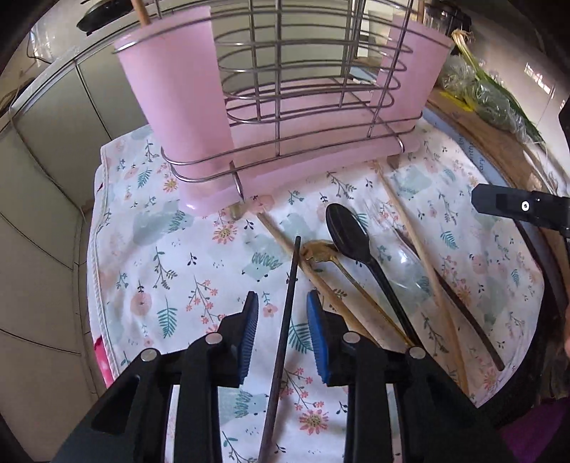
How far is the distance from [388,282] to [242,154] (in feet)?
0.503

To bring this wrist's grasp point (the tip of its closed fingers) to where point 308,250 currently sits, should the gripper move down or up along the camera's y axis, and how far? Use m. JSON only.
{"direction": "up", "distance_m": 0.029}

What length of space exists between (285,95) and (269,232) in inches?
4.23

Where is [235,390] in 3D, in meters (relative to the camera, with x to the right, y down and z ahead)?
(-0.033, 0.102, 0.124)

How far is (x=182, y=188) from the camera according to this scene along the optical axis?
167 mm

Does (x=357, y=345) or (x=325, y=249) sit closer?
(x=357, y=345)

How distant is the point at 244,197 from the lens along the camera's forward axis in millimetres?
169

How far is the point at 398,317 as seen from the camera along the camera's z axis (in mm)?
137

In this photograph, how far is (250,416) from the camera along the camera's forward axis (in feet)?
0.378

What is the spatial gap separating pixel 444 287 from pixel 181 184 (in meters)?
0.242

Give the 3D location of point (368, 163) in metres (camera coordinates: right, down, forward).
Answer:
(0.094, -0.087, 0.217)

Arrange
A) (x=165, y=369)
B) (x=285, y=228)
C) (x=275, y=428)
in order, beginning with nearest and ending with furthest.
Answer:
(x=165, y=369) < (x=275, y=428) < (x=285, y=228)

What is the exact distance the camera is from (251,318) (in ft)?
0.332

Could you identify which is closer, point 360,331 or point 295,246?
point 360,331

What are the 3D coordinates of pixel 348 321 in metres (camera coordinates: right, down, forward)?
(0.046, 0.055, 0.141)

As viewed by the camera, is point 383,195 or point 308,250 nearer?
point 308,250

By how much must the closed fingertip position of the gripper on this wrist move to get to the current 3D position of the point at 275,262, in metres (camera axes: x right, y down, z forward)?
(-0.006, -0.020, 0.037)

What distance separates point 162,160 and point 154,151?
2.7 cm

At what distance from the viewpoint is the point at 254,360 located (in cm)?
13.6

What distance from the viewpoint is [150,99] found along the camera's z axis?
8.9 cm

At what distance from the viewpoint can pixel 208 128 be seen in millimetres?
126

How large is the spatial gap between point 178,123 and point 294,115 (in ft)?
0.265

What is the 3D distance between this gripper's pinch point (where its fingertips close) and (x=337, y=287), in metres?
0.052

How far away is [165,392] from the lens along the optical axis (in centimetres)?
5.8

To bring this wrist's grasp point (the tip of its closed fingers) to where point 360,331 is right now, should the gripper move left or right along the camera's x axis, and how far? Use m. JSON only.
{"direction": "right", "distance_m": 0.054}

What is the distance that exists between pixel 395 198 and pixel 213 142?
0.171 m

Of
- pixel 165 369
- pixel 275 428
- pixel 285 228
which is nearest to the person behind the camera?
pixel 165 369
